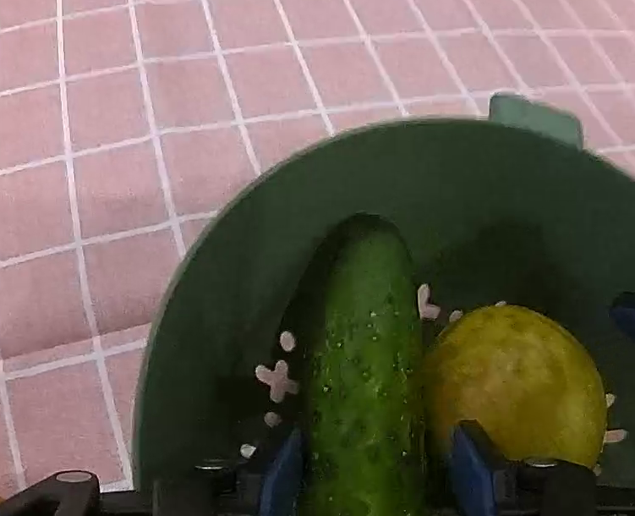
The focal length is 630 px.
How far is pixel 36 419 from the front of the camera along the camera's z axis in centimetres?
19.8

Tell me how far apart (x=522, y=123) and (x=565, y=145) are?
0.050ft

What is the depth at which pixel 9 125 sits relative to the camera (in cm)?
25.3

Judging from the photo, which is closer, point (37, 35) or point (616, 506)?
point (616, 506)

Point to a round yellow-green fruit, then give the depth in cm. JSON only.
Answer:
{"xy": [513, 382], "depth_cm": 15.8}

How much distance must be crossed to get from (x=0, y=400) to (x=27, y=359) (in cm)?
1.8

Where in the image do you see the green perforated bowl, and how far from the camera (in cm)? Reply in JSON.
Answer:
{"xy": [550, 179], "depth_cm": 19.4}

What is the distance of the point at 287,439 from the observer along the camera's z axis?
0.127 m

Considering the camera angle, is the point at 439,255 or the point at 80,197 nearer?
the point at 439,255

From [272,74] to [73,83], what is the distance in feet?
0.308

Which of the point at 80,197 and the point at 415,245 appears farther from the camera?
the point at 80,197

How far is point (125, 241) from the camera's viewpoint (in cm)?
23.5

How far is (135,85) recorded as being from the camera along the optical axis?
0.895 ft

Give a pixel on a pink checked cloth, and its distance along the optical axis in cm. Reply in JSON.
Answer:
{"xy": [127, 61], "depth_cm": 27.9}

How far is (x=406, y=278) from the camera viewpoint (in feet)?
0.618

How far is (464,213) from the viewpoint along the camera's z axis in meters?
0.207

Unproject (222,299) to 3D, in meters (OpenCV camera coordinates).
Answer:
(-0.025, 0.011, 0.168)

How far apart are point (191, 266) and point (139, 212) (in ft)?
0.343

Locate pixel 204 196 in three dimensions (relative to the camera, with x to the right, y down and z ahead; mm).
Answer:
(-45, -24, 249)

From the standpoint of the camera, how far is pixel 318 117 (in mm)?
279

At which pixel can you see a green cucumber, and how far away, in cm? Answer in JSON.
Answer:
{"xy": [365, 399], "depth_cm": 15.5}
